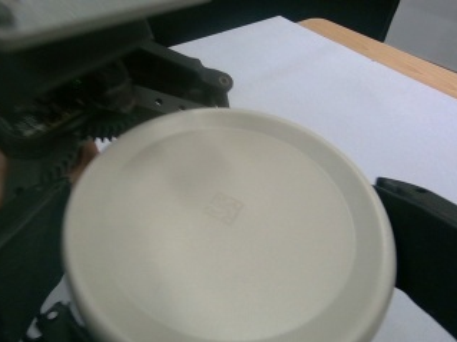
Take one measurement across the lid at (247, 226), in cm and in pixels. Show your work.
Physical span ≈ 7.6 cm
Opposite edges: (65, 226), (388, 226)
Span in pixels = 388 − 65 = 323 px
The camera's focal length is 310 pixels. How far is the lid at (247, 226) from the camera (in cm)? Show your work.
Depth = focal length × physical span / span in pixels = 310 × 7.6 / 323 = 7.3 cm
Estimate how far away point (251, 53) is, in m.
0.455
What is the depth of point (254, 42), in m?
0.478
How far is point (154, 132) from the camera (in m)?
0.090
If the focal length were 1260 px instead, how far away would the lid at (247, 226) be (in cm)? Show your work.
Depth = focal length × physical span / span in pixels = 1260 × 7.6 / 323 = 29.6 cm
